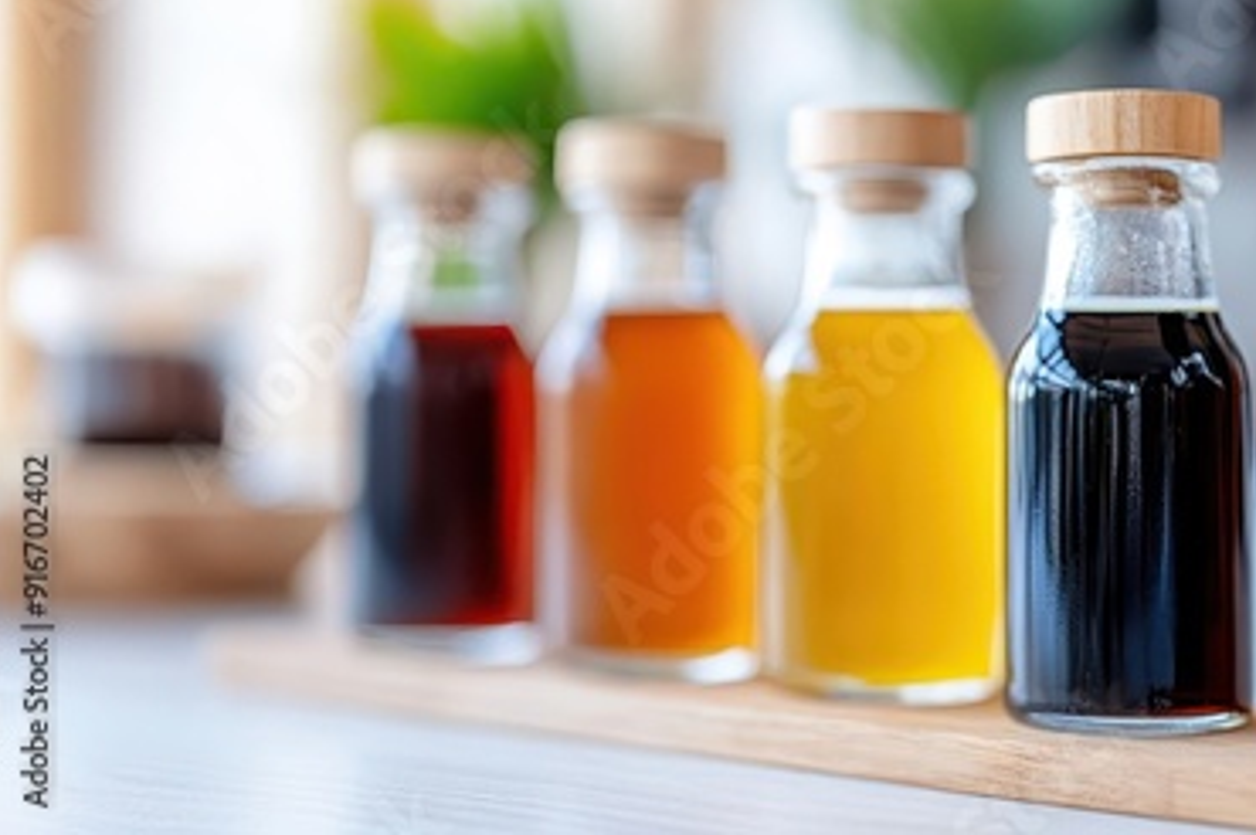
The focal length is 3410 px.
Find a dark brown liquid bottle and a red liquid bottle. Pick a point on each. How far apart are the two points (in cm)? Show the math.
Dark brown liquid bottle: at (1125, 432), depth ≈ 72.9 cm
Red liquid bottle: at (446, 395), depth ≈ 91.1 cm
Offset across the image ≈ 16.7 cm
Depth offset = 91.1 − 72.9 = 18.2 cm
Distance = √(offset across the image² + depth offset²) = √(16.7² + 18.2²) = 24.7 cm
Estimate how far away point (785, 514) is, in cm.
80.9
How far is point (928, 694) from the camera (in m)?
0.787
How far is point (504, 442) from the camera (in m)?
0.915
